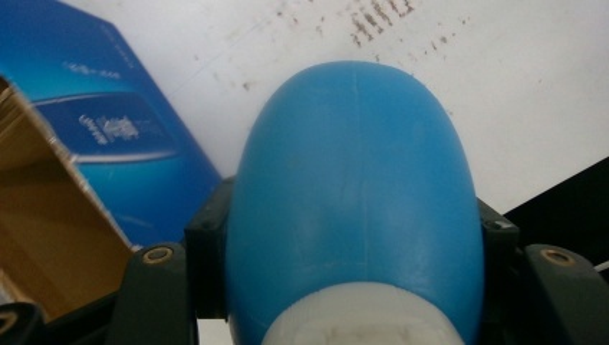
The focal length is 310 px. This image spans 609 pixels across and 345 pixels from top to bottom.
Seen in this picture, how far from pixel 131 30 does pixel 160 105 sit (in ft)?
0.283

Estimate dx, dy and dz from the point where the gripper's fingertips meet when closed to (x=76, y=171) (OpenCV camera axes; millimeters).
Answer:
(-138, -8, 61)

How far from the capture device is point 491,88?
0.298 metres

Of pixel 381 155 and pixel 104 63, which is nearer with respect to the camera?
pixel 381 155

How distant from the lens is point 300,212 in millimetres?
67

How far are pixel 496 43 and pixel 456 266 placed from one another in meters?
0.302

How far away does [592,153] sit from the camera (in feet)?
0.992

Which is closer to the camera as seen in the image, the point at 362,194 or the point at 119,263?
the point at 362,194

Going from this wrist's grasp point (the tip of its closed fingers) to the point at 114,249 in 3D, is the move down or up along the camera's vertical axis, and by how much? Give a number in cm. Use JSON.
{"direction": "down", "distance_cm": 6.1}

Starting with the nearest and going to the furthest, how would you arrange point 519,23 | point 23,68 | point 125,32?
point 23,68 → point 519,23 → point 125,32

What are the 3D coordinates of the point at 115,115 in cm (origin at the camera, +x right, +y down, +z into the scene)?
(-14.3, -4.3, 23.4)

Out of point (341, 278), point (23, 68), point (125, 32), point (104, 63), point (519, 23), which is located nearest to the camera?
point (341, 278)

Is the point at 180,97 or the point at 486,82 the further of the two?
the point at 180,97

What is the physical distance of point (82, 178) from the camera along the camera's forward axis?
0.176 metres

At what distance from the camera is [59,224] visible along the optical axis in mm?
249

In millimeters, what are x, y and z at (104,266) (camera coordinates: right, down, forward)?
(-169, 79, 261)

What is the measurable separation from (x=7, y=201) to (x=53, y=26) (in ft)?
0.435

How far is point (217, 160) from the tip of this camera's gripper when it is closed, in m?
0.245

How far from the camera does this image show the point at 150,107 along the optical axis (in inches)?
11.21

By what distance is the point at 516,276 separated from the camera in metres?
0.069

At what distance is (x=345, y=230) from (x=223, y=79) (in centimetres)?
28.9

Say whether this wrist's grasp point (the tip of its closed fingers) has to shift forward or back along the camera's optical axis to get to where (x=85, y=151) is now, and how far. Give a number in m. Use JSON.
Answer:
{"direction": "forward", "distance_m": 0.075}

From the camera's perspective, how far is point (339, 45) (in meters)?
0.301

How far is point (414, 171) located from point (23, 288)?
10.32 inches

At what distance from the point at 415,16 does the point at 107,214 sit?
299 mm

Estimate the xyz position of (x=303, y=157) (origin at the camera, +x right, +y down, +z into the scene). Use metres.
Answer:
(0.000, -0.004, 0.071)

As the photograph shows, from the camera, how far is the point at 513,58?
11.46 inches
